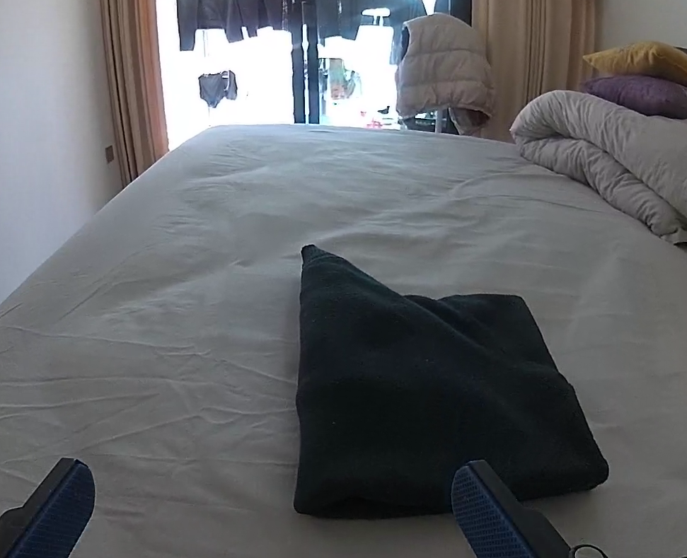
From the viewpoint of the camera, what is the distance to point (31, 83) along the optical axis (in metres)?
1.349

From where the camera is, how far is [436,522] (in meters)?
0.261

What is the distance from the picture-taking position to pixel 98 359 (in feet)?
1.202

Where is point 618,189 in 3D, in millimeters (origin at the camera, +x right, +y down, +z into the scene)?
(794, -280, 1063)

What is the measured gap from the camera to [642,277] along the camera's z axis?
2.172ft

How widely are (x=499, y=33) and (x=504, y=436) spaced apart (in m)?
2.499

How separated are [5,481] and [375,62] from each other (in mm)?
3733

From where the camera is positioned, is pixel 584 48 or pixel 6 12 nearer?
pixel 6 12

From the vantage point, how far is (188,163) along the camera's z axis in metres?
0.999

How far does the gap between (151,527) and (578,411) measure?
0.331 meters

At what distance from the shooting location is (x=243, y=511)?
0.256 metres

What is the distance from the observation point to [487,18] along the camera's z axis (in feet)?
6.818

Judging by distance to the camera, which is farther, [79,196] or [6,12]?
[79,196]

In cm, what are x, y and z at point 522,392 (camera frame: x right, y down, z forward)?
(15.2, 8.9, 33.5)

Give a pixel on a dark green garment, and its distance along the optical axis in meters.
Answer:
(420, 392), 0.315 meters

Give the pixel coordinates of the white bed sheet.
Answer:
(180, 335)

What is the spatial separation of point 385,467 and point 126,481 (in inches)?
7.24

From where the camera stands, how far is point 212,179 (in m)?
0.884

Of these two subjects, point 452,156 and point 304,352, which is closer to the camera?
point 304,352
